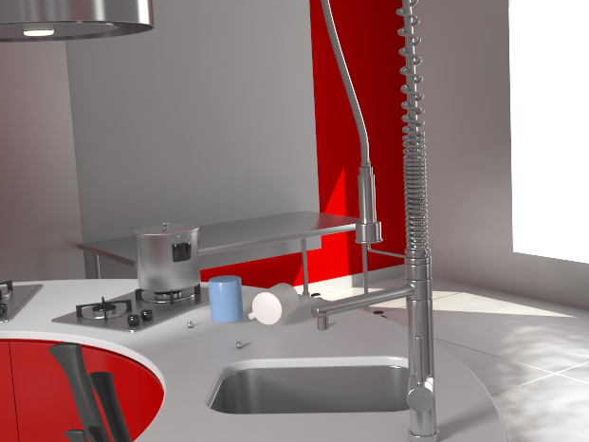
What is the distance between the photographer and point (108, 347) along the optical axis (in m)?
2.00

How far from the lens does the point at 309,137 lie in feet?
18.3

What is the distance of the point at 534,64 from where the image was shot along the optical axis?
574 centimetres

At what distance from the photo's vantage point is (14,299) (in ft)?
8.14

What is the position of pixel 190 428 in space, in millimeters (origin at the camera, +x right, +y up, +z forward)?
(-181, -359, 1455)

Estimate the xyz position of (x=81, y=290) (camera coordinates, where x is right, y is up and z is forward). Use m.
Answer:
(-0.66, -0.22, 2.58)

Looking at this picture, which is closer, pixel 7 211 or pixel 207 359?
pixel 207 359

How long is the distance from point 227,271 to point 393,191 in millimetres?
1547

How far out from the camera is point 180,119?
5023 mm

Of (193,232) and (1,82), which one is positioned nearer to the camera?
(193,232)

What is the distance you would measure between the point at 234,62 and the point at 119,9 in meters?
3.11

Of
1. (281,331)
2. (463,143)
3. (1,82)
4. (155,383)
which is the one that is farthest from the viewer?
(463,143)

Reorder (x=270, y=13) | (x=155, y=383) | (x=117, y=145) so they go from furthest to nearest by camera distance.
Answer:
(x=270, y=13), (x=117, y=145), (x=155, y=383)

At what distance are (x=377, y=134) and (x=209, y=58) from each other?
5.55 feet

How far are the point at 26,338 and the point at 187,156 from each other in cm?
301

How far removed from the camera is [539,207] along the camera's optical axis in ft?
19.3

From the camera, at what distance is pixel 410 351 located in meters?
1.34

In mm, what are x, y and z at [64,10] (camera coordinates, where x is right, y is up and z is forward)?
(-561, 511, 2022)

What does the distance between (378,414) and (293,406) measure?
0.38 meters

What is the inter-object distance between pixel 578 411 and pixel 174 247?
2261 mm

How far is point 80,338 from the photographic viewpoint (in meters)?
2.07

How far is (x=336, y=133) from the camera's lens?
19.9 ft

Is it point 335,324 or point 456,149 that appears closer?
point 335,324
